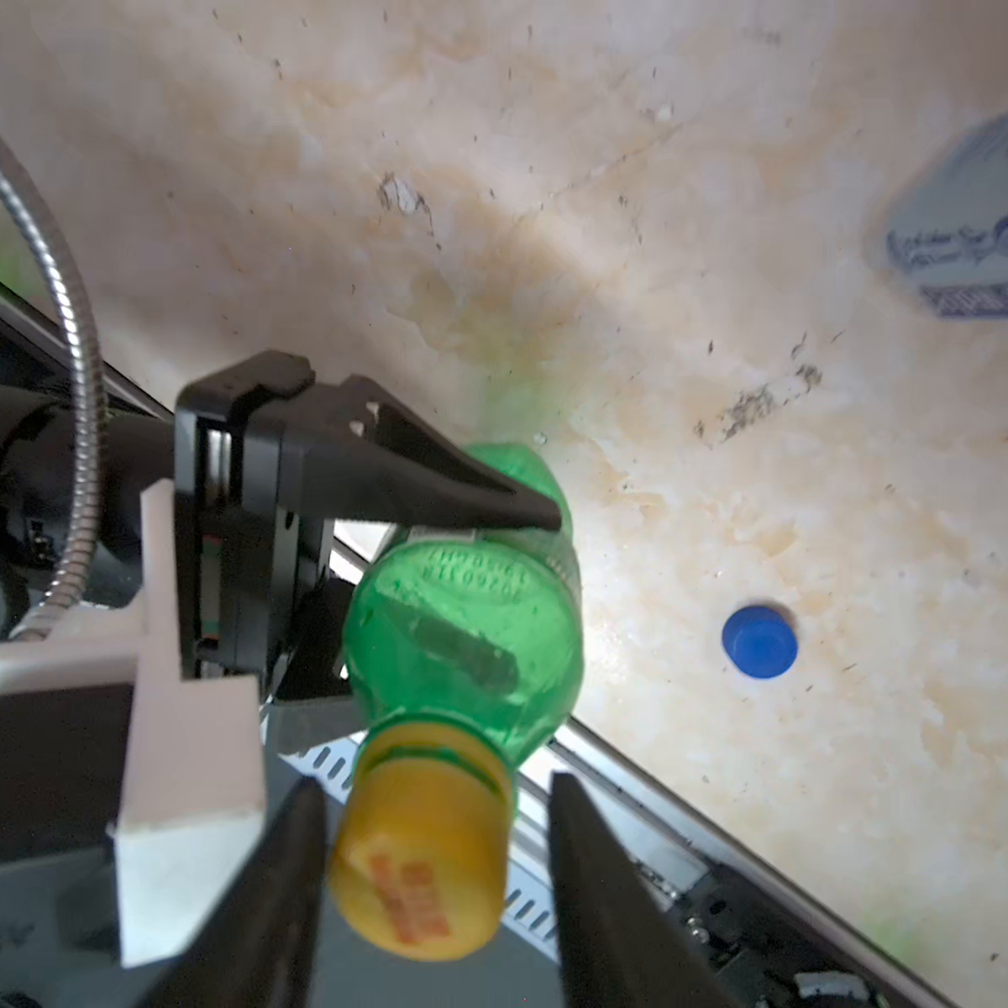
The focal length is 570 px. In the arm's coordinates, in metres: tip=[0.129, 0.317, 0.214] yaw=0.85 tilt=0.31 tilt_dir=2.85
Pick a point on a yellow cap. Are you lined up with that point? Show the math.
Yellow cap: pixel (422, 858)
Where the gripper would land: (441, 818)
Offset right in the image ≈ -0.002 m
Offset up in the image ≈ 0.001 m
Image right, in the arm's axes = (cos(yaw), sin(yaw)) = (cos(0.85), sin(0.85)) = (0.660, 0.751)
Image up, in the arm's axes = (-sin(yaw), cos(yaw)) = (-0.751, 0.660)
Move = offset right × image right + offset up × image up = -0.002 × (0.660, 0.751) + 0.001 × (-0.751, 0.660) = (-0.002, -0.001) m
Target = tip + move = (0.129, 0.317) + (-0.002, -0.001) = (0.127, 0.316) m
Length of the move = √((-0.002)² + (-0.001)²) = 0.002 m
Lined up (within 0.02 m)? 0.002 < 0.02, so yes
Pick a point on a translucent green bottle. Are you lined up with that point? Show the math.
Translucent green bottle: pixel (464, 627)
Where the gripper would land: (441, 818)
Offset right in the image ≈ 0.000 m
Offset up in the image ≈ 0.016 m
Image right, in the arm's axes = (cos(yaw), sin(yaw)) = (cos(0.85), sin(0.85)) = (0.660, 0.751)
Image up, in the arm's axes = (-sin(yaw), cos(yaw)) = (-0.751, 0.660)
Move = offset right × image right + offset up × image up = 0.000 × (0.660, 0.751) + 0.016 × (-0.751, 0.660) = (-0.012, 0.011) m
Target = tip + move = (0.129, 0.317) + (-0.012, 0.011) = (0.117, 0.328) m
Length of the move = √((-0.012)² + 0.011²) = 0.016 m
Lined up (within 0.02 m)? 0.016 < 0.02, so yes
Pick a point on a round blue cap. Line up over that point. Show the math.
Round blue cap: pixel (758, 640)
Where the gripper would land: (441, 818)
Offset right in the image ≈ 0.132 m
Offset up in the image ≈ -0.049 m (measured in the arm's xy plane; from this camera angle, the point appears above the landing spot)
Image right, in the arm's axes = (cos(yaw), sin(yaw)) = (cos(0.85), sin(0.85)) = (0.660, 0.751)
Image up, in the arm's axes = (-sin(yaw), cos(yaw)) = (-0.751, 0.660)
Move = offset right × image right + offset up × image up = 0.132 × (0.660, 0.751) + (-0.049) × (-0.751, 0.660) = (0.124, 0.067) m
Target = tip + move = (0.129, 0.317) + (0.124, 0.067) = (0.253, 0.384) m
Length of the move = √(0.124² + 0.067²) = 0.141 m
Already lined up (within 0.02 m)? 0.141 ≥ 0.02, so no
